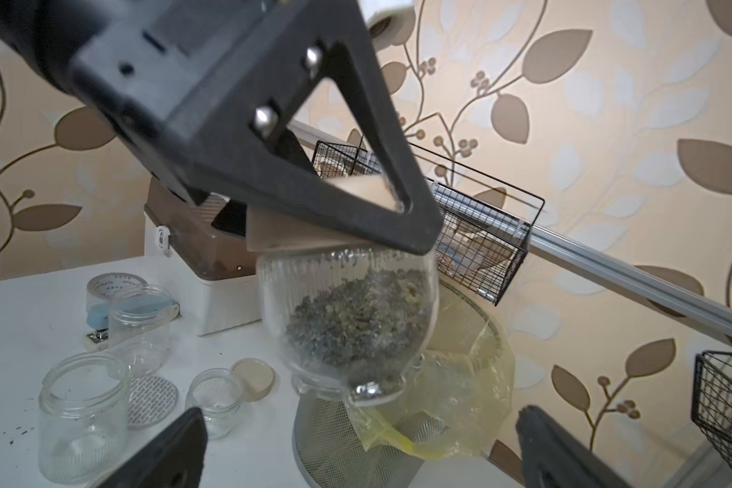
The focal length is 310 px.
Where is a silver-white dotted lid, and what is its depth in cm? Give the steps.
Location: (153, 391)
Endpoints: (152, 424), (154, 375)
Size in the image = sqrt((154 - 152)^2 + (424 - 375)^2) = 49 px
True size: about 8.2 cm
Depth = focal length * true size / size in the image = 310 * 8.2 / 49 = 51.9 cm
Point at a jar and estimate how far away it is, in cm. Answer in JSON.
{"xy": [82, 401], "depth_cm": 34.8}
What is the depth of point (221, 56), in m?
0.08
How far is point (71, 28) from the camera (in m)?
0.09
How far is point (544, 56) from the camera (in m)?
0.51
